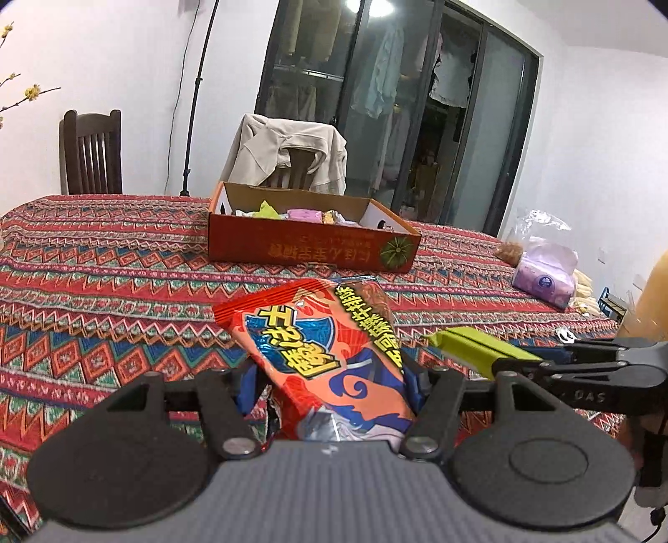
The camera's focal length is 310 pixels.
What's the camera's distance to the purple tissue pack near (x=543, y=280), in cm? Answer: 51.3 cm
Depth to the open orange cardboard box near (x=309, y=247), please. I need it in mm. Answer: 436 mm
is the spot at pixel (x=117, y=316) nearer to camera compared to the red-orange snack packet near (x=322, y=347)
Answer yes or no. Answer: no
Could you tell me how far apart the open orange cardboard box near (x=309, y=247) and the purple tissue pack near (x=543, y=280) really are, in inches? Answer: 18.0 in
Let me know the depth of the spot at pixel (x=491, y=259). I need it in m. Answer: 0.701 m
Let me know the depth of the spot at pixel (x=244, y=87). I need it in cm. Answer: 157.4 cm
